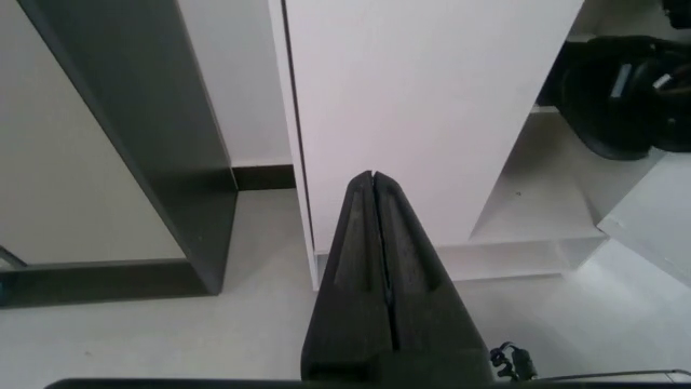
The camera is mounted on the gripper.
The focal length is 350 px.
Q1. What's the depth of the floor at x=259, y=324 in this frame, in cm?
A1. 48.7 cm

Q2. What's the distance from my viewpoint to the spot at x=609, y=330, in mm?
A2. 490 mm

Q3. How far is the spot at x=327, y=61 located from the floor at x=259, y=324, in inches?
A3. 14.9 in

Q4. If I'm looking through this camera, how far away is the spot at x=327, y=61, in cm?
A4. 24.5 cm

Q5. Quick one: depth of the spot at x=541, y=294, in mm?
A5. 522 mm

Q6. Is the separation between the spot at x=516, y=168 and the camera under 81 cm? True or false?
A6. true

